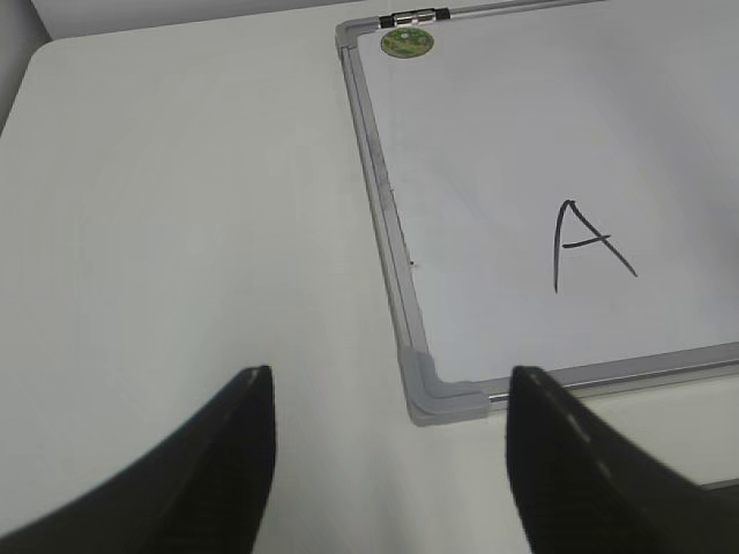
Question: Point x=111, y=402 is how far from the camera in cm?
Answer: 36.3 centimetres

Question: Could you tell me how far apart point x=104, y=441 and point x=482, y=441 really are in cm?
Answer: 22.7 centimetres

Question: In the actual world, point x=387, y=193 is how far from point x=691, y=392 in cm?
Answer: 25.0 centimetres

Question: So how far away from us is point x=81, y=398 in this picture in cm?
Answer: 36.6 centimetres

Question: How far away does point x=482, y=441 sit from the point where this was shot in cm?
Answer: 33.3 centimetres

